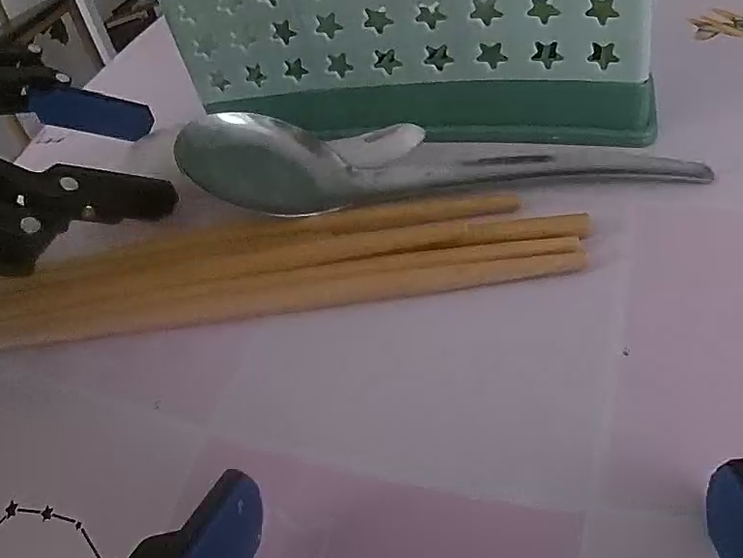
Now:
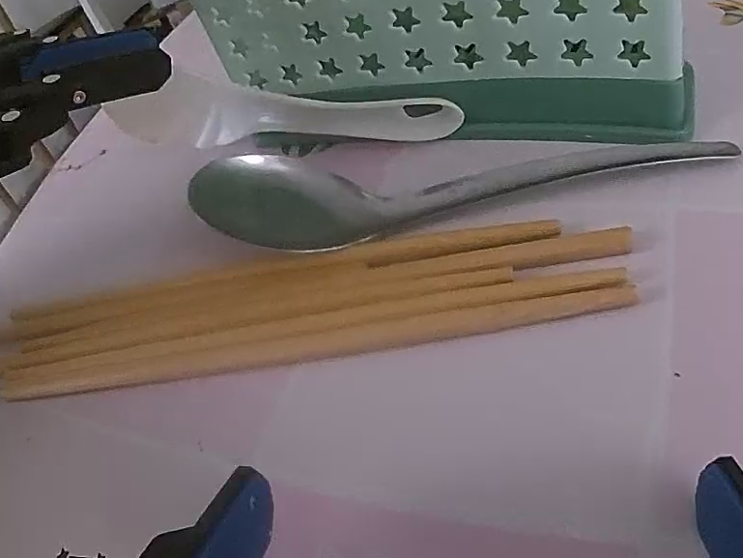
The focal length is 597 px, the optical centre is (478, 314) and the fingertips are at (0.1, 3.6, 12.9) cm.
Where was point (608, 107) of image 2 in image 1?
[574, 109]
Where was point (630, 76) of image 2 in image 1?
[598, 79]
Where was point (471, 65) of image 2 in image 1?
[440, 66]
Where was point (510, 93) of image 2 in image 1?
[478, 95]
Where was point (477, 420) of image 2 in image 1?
[429, 391]
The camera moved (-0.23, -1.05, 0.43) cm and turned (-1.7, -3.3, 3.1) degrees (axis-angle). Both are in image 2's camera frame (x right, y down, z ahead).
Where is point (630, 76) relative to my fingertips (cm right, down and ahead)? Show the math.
Same point in image 1: (598, 79)
Lens distortion: significant, but it mostly cancels in the depth
With the camera's turn undone = (598, 79) rotated by (1.7, 3.3, -3.1) degrees = (622, 48)
Disparity in y = 48 - 76 = -28 px
Pixels from centre = 48 - 314 = -266 px
Depth = (focal length * move down - pixels from centre * move ahead) / disparity = (597 * (-1.05) - (-266) * 0.43) / (-28) = (-626.85 - (-114.38)) / (-28) = -512.47 / (-28) = 18.3 cm
Right of the camera ~ 5.1 cm
Down from the camera ~ -7.9 cm
Offset = (right, down, depth) - fingertips = (5.1, -7.9, 18.3) - (0.1, 3.6, 12.9) = (5.0, -11.5, 5.4) cm
Between the fingers? no
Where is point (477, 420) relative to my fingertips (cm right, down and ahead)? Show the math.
Same point in image 1: (429, 391)
Lens distortion: small
With the camera's turn undone = (429, 391) rotated by (1.7, 3.3, -3.1) degrees = (467, 374)
Disparity in y = 374 - 420 = -46 px
Pixels from centre = 374 - 314 = 60 px
Depth = (focal length * move down - pixels from centre * move ahead) / disparity = (597 * (-1.05) - 60 * 0.43) / (-46) = (-626.85 - 25.8) / (-46) = -652.65 / (-46) = 14.2 cm
Right of the camera = (x - centre x) * depth / focal length = (477 - 478) * 14.2 / 597 = 0.0 cm
Down from the camera = (y - centre y) * depth / focal length = (420 - 314) * 14.2 / 597 = 2.5 cm
Offset = (right, down, depth) - fingertips = (0.0, 2.5, 14.2) - (0.1, 3.6, 12.9) = (-0.1, -1.1, 1.3) cm
Between the fingers? no
